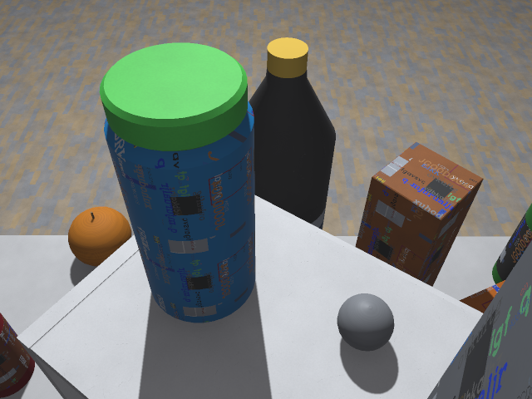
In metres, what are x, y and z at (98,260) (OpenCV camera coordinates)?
(-0.194, 0.071, 0.559)

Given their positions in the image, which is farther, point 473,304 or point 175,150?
point 473,304

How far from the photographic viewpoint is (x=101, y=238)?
55.0 cm

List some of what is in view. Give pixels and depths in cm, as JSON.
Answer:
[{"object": "box", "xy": [416, 211], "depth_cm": 41.6}, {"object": "ball", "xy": [366, 322], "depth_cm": 24.2}]

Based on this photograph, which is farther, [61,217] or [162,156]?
[61,217]

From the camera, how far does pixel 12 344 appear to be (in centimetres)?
45.8

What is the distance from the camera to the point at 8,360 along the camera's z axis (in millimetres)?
457

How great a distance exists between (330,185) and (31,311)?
1139mm

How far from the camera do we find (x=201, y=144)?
0.18 m

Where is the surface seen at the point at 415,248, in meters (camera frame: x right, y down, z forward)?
(0.137, 0.045, 0.442)

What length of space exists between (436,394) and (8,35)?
2522 millimetres

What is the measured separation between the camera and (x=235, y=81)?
0.18 meters

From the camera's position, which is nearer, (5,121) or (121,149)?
(121,149)

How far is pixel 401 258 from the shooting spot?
46.4cm

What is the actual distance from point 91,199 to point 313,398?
140.3 centimetres

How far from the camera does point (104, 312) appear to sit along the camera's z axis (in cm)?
27.5

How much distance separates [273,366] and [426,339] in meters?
0.09

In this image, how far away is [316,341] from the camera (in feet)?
0.87
